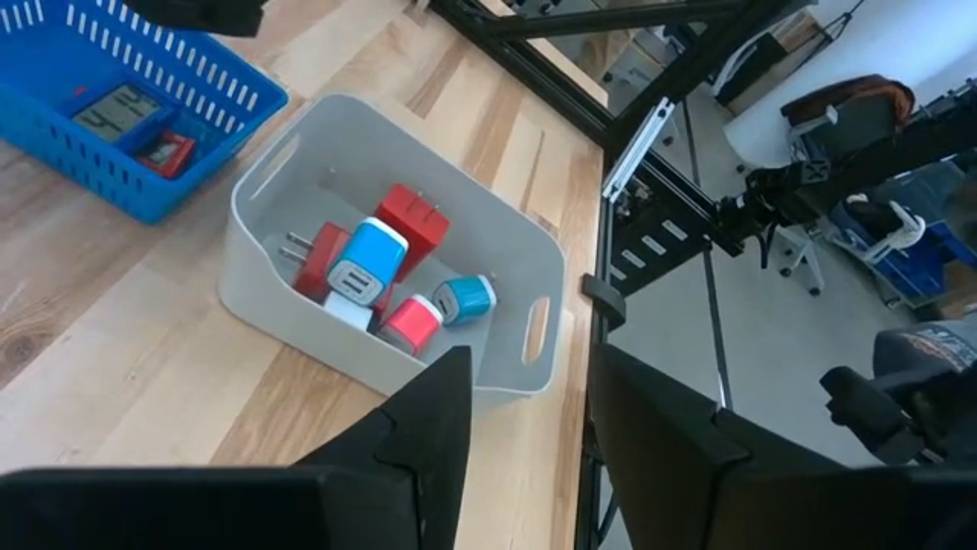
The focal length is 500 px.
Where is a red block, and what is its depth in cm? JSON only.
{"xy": [405, 211], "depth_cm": 32.3}
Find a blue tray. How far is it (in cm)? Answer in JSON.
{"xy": [80, 45], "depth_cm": 30.7}
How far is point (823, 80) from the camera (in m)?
3.970
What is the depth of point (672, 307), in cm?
241.9
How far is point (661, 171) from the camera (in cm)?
74.8
